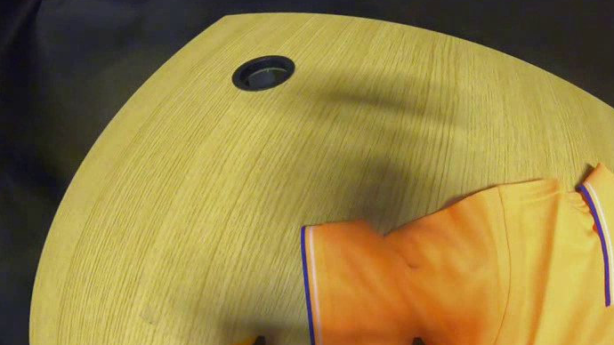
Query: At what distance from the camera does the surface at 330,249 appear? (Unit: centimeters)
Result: About 15.5 centimeters.
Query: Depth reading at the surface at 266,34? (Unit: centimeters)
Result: Depth: 28.5 centimeters.
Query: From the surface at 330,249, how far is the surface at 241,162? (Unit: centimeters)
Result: About 9.2 centimeters.
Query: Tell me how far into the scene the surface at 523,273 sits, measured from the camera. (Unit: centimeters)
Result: I'd estimate 12.9 centimeters.
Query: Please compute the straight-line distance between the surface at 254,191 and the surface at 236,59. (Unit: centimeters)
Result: I'd say 17.3 centimeters.
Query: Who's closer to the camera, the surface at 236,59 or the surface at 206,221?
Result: Going with the surface at 206,221.
